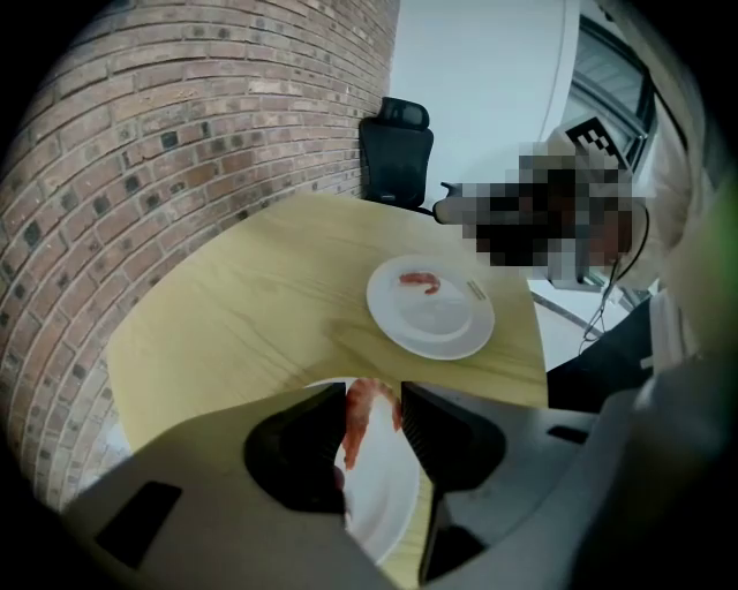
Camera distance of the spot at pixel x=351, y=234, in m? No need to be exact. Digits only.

0.30

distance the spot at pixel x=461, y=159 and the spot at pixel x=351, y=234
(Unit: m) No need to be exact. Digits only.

1.26

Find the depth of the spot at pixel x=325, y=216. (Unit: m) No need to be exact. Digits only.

0.35

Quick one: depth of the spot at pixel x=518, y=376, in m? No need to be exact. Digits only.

0.15

